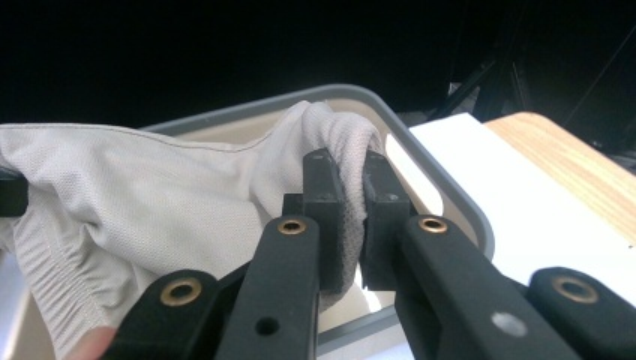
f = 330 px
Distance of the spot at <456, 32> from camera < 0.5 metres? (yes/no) no
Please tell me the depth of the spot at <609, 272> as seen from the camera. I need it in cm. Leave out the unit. 24.2
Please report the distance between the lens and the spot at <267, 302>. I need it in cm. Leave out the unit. 5.3
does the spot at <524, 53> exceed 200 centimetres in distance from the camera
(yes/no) no
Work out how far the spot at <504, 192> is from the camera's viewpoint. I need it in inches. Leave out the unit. 11.8
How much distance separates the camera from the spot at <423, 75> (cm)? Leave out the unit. 125.3
